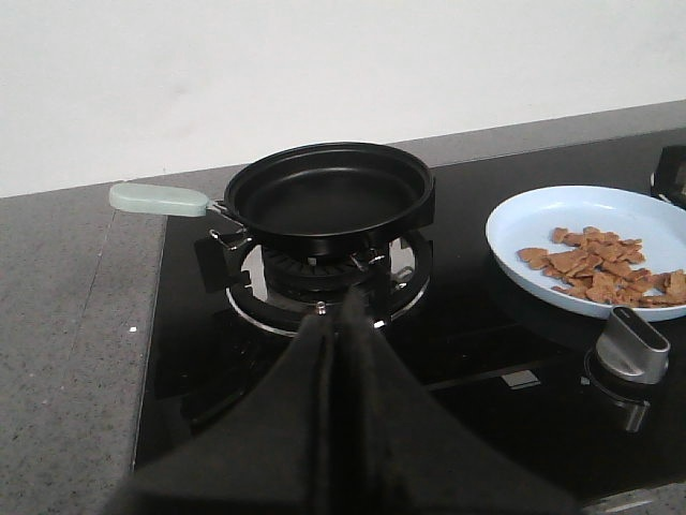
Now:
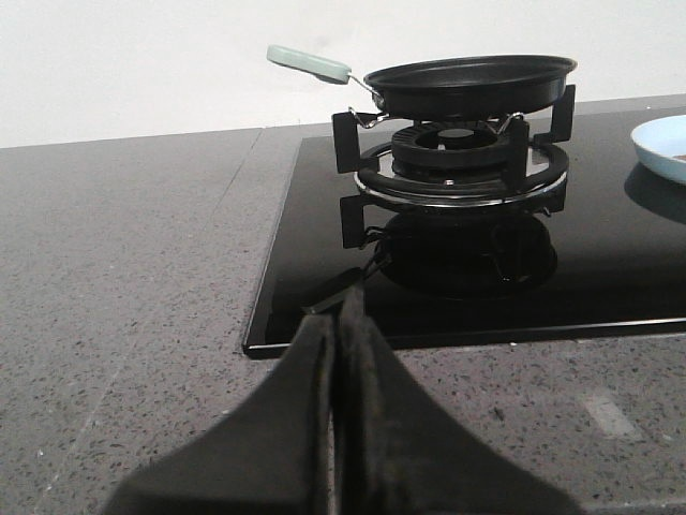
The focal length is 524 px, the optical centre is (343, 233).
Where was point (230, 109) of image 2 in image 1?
[83, 166]
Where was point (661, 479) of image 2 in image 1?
out of view
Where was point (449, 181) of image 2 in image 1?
[320, 304]
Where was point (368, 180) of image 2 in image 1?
[239, 301]
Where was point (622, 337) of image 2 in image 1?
out of view
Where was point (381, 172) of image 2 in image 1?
[252, 286]
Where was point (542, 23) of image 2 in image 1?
[406, 64]
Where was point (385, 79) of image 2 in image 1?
[248, 179]
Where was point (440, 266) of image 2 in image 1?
hidden
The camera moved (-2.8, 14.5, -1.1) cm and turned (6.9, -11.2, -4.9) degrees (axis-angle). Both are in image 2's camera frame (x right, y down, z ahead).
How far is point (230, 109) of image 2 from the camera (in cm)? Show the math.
Same point in image 1: (83, 166)
Lens distortion: small
Corrected for the turn = (83, 166) rotated by (-6.9, 11.2, 4.9) degrees = (206, 216)
Shift in y = 216 - 109 = 107 px
Pixels from centre = 216 - 233 = -17 px
Depth = (focal length * move down - pixels from centre * move ahead) / shift = (524 * 14.5 - (-17) * (-1.1)) / 107 = (7598 - 18.7) / 107 = 7579.3 / 107 = 70.8 cm
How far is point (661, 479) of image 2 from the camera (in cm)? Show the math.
Same point in image 1: out of view, so can't triangulate
Depth by eye ≈ 17.3 cm
